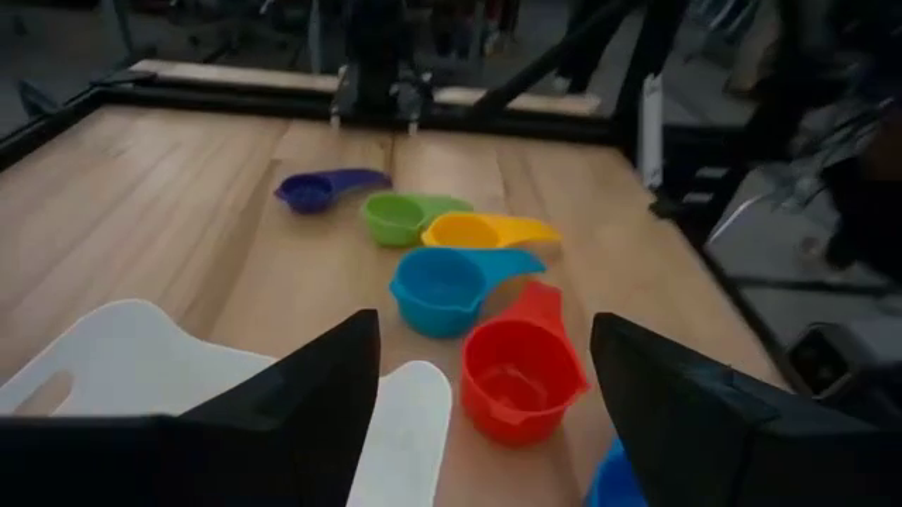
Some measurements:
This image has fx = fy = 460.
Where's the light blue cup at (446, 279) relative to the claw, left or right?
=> left
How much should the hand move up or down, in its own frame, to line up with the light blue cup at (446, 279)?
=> down by 88 millimetres
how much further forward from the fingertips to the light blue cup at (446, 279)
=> 249 millimetres
